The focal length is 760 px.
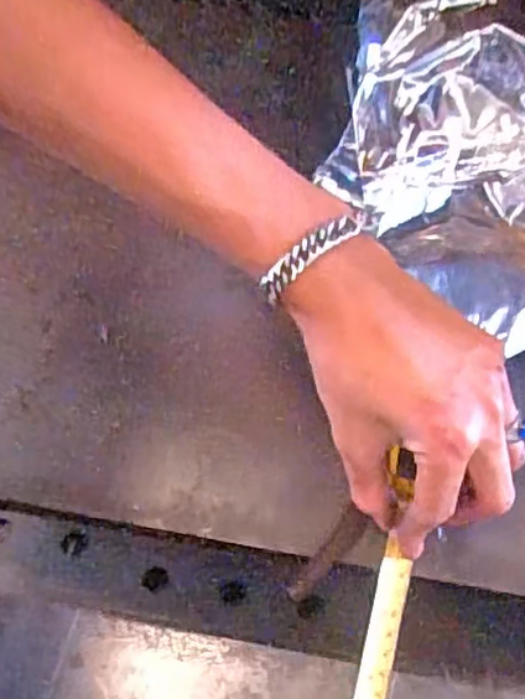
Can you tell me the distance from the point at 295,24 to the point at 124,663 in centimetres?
38.8

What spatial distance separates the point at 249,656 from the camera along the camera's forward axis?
36.1 cm

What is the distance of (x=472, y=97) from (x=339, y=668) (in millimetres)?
272

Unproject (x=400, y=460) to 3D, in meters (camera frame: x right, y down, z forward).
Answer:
(0.068, 0.055, 0.362)

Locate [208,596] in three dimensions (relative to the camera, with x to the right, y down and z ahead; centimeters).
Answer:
(-2.6, 12.6, 38.2)

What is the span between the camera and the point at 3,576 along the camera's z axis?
405 mm

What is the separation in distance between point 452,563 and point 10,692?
0.220 metres

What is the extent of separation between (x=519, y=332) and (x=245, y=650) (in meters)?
0.210

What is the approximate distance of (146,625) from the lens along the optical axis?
378mm

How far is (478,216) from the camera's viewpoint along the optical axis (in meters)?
0.382

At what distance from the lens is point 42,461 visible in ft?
1.435

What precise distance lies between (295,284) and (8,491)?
0.212 m

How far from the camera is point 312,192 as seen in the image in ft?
1.074

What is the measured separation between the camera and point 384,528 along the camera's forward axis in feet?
1.233

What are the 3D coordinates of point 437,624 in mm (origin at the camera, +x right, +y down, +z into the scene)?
(87, 136, 354)

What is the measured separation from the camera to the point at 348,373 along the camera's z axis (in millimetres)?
319

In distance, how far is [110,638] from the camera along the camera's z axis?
1.237 feet
